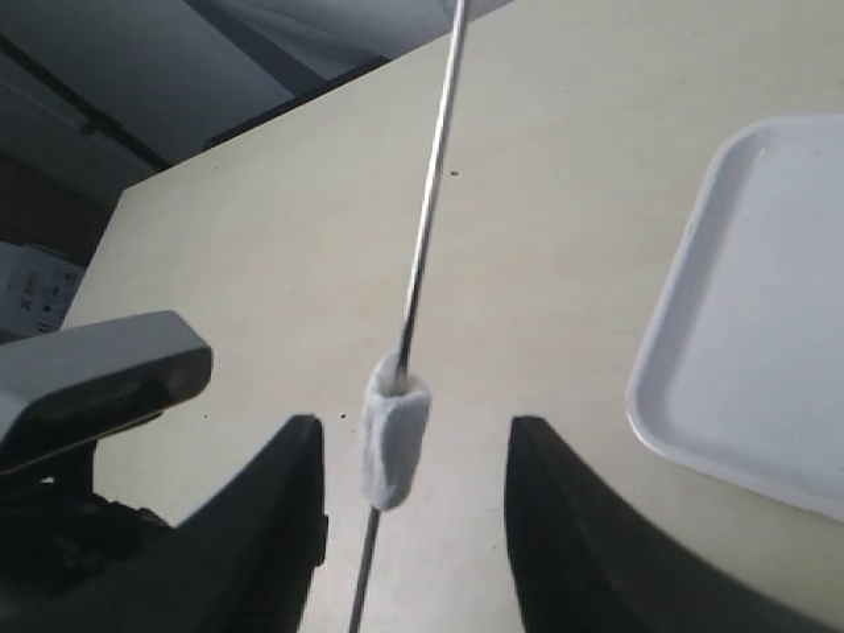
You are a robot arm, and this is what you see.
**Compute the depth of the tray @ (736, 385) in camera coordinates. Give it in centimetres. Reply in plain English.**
Measured from the camera, the tray is 31.4 centimetres away.

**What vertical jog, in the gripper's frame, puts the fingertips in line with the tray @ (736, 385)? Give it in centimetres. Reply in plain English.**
The gripper's vertical error to the tray @ (736, 385), expressed in its own frame, is 8.1 centimetres down.

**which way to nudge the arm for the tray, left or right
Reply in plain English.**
In the photo, the tray is found to the right of the gripper.

